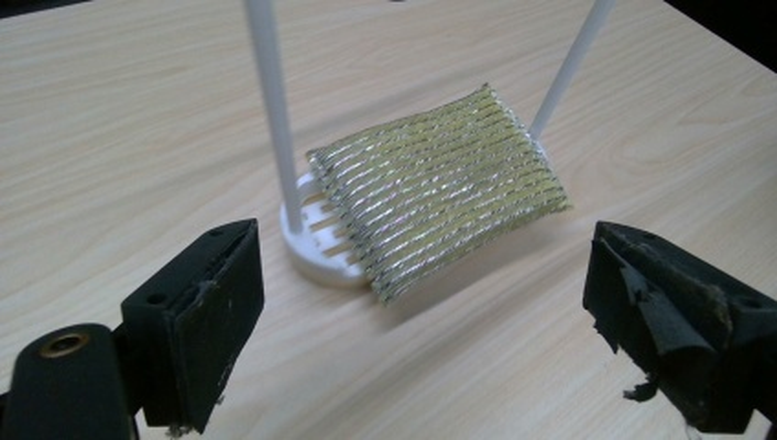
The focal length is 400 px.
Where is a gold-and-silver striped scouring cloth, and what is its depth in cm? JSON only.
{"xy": [438, 178], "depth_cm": 21.8}
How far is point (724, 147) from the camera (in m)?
0.305
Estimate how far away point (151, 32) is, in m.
0.318
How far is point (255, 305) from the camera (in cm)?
9.1
